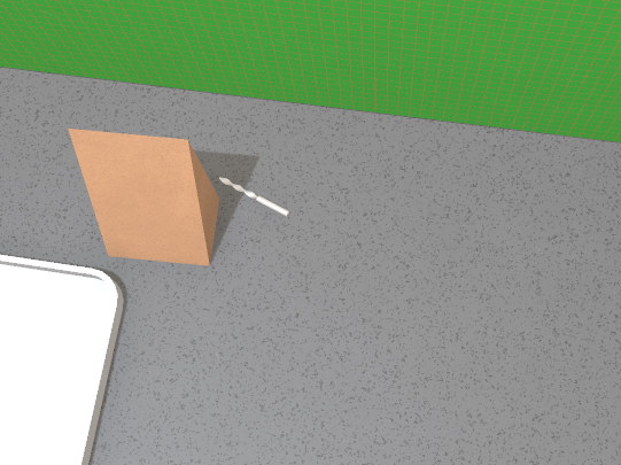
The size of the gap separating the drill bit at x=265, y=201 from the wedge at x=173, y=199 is 1.7 cm.
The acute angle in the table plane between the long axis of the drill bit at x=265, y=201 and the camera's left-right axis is 30°.
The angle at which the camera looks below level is 74°.
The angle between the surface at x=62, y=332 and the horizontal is 0°.
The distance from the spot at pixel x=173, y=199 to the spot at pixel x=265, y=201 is 12.2 cm.
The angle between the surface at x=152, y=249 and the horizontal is 67°.
